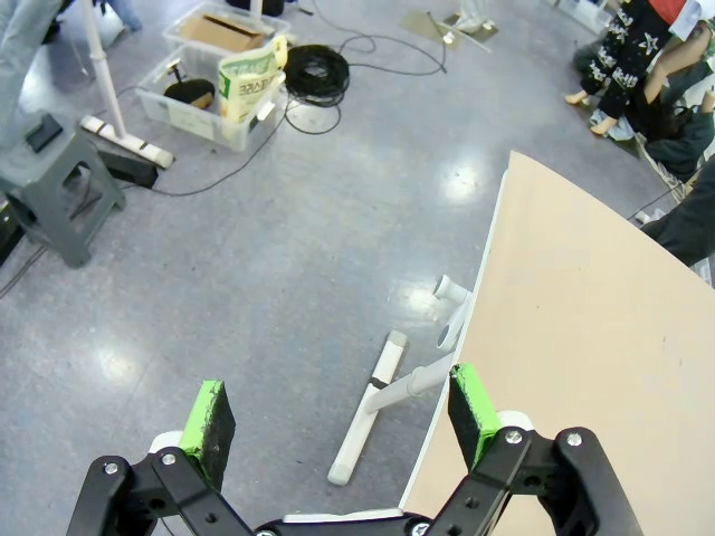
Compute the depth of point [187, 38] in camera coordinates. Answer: 1.52 m
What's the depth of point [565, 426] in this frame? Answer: 0.38 m
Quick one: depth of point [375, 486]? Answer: 1.14 m
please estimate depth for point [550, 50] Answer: 2.58 m
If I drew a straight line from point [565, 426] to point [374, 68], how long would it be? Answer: 2.01 m
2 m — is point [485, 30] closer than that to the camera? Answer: No
